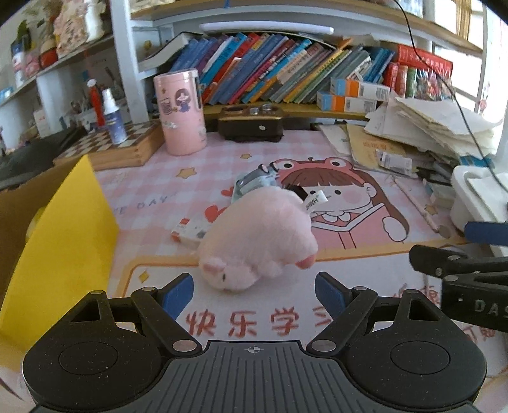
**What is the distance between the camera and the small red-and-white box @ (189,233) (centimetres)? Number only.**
26.4

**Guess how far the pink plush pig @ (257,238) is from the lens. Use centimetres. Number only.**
18.7

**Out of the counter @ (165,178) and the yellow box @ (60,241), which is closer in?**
yellow box

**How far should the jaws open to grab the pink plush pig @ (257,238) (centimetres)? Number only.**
9.9

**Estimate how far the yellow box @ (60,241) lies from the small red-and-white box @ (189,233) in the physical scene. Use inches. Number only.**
5.7

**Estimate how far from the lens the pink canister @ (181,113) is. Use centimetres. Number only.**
38.8

